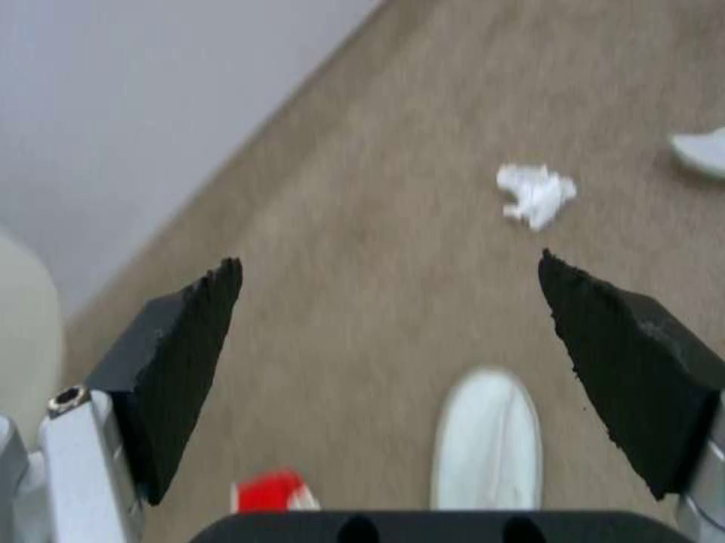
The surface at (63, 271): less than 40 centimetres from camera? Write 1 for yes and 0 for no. 0
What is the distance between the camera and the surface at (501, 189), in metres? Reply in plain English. The surface at (501, 189) has a depth from the camera of 0.586 metres.
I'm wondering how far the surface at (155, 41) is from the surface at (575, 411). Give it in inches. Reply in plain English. The segment joining the surface at (575, 411) and the surface at (155, 41) has a length of 28.0 inches.
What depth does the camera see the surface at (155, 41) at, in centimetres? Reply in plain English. The camera sees the surface at (155, 41) at a depth of 58.0 centimetres.
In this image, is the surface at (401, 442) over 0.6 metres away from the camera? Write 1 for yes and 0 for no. 0
